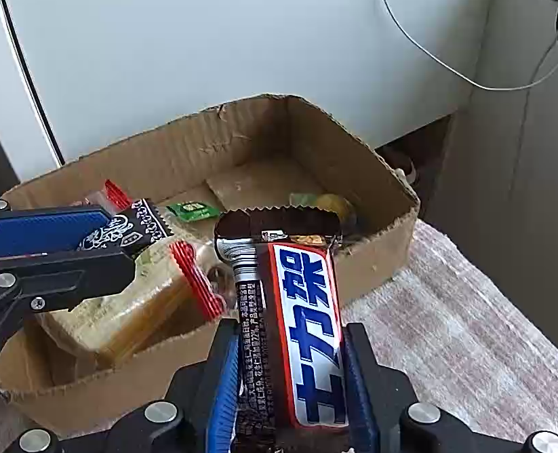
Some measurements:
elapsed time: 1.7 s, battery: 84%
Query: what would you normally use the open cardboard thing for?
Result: storing or carrying things
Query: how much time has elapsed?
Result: 1.7 seconds have elapsed.
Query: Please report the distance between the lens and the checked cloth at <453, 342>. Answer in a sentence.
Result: Seen from the camera, the checked cloth at <453, 342> lies at a depth of 23.7 cm.
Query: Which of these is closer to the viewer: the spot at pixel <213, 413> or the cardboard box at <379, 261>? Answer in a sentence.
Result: Of the spot at pixel <213, 413> and the cardboard box at <379, 261>, the one in front from the camera's view is the spot at pixel <213, 413>.
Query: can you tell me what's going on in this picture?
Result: a gripper with black and blue fingers is in front of an open container of packaged items, with a wrapped bar between its fingers, on a pale checked cloth.
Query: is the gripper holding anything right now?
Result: yes, it's holding a bar in a dark brown wrapper with a blue, white and red label.
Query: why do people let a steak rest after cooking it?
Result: so it keeps its juices
